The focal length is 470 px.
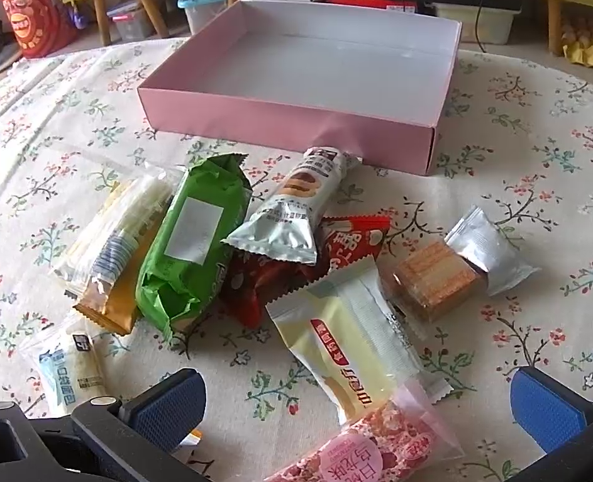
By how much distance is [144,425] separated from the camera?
97mm

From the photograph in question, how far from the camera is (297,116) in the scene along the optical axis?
340 millimetres

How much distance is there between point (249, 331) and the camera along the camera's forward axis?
0.269m

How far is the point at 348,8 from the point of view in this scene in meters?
0.449

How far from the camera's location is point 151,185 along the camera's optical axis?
0.295m

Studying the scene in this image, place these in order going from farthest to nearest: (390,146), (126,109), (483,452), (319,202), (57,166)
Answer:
(126,109) → (57,166) → (390,146) → (319,202) → (483,452)

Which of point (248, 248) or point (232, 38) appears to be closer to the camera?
point (248, 248)

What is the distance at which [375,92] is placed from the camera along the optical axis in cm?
40.8

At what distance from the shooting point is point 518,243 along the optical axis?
28.5 centimetres

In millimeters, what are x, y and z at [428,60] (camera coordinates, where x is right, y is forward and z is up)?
(130, 440, 186)

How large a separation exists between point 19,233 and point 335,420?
0.294 m

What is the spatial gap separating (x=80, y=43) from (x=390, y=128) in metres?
1.432

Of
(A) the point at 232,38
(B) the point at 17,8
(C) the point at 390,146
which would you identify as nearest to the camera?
(C) the point at 390,146

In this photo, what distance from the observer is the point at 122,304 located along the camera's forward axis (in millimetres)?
257

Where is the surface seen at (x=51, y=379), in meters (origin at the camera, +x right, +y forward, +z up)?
(-0.139, 0.229, -0.074)

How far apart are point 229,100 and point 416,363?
23.9cm

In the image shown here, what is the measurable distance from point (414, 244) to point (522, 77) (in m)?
0.256

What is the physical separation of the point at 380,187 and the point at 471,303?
0.112m

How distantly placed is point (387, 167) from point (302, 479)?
0.233m

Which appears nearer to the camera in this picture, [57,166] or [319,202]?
[319,202]

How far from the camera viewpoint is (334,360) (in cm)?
23.0

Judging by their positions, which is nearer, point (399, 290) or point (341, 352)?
point (341, 352)

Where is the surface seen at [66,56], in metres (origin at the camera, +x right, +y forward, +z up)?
(-0.319, 0.552, 0.249)
